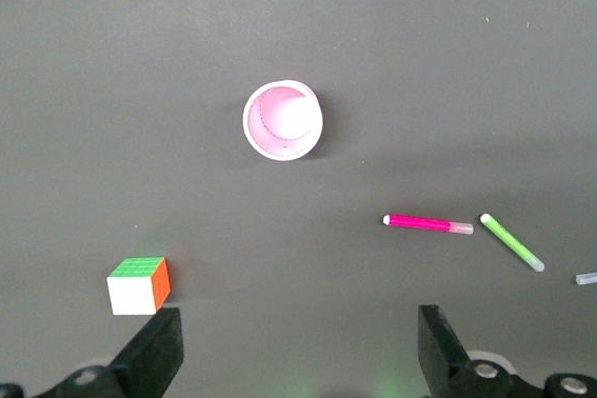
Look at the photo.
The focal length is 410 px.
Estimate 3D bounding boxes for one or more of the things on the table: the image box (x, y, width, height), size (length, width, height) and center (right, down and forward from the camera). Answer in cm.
1. pink cup: [243, 80, 80, 81]; [8.8, 8.7, 9.3]; [-1.7, -10.2, 51.3] cm

